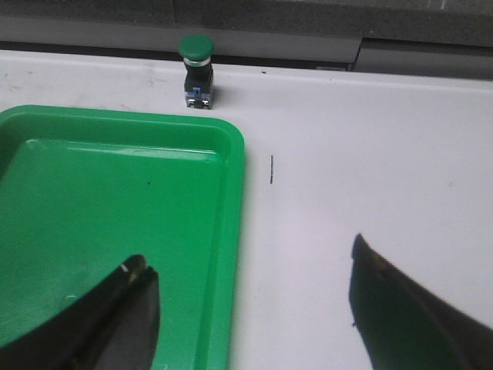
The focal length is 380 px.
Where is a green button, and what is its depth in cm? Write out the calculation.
Pixel: (196, 48)
Edges: (179, 47), (213, 47)
Apparent size = 213 - 179 = 34 px
Real size ≈ 3.6 cm
Depth = focal length × real size / apparent size = 380 × 3.6 / 34 = 40.2 cm
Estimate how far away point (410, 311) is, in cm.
7.8
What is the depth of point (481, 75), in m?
0.498
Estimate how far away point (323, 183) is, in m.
0.392
